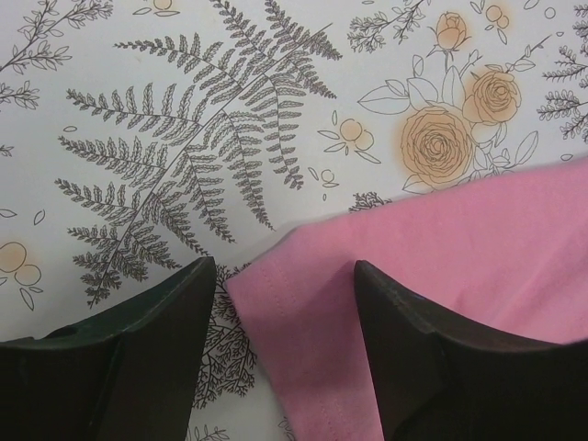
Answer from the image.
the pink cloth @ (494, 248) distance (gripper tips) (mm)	104
